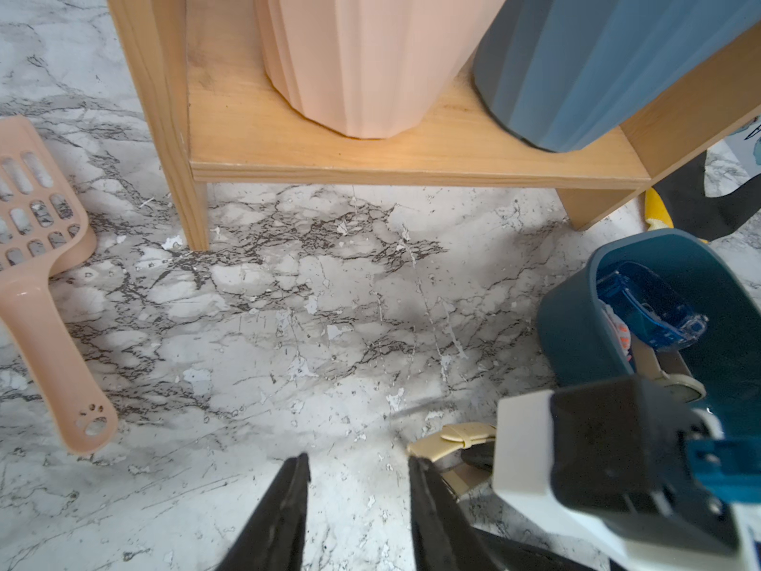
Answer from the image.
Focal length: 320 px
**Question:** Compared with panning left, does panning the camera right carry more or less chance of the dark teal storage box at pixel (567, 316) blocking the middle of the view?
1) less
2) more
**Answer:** 2

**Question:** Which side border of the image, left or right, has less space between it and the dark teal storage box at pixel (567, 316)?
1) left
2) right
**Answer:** 2

